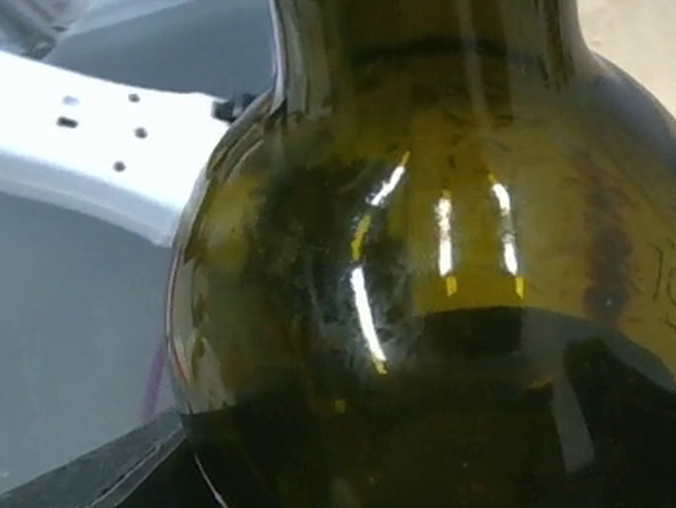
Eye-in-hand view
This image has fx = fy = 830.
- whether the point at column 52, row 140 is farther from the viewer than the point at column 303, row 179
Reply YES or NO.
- YES.
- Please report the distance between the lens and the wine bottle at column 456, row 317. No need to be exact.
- Approx. 3 inches.
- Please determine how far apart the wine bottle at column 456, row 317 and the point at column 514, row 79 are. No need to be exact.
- Approx. 1 inch.
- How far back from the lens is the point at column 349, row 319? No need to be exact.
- Approx. 3 inches.
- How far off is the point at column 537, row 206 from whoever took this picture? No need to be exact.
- Approx. 3 inches.
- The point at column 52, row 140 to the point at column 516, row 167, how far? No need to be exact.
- Approx. 13 inches.
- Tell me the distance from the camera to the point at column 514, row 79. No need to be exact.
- Approx. 3 inches.
